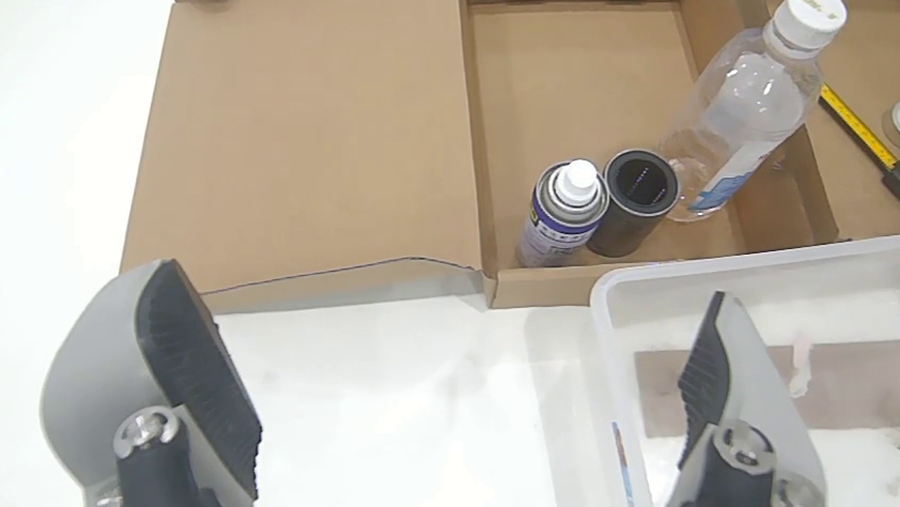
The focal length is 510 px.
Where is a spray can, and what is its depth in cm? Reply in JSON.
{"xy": [568, 211], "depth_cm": 29.2}
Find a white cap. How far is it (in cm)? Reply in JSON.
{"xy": [809, 15], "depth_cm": 23.6}
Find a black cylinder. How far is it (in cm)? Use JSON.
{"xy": [644, 187], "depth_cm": 34.1}
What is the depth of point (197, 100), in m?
0.423
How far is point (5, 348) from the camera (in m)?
0.360
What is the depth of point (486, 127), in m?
0.425
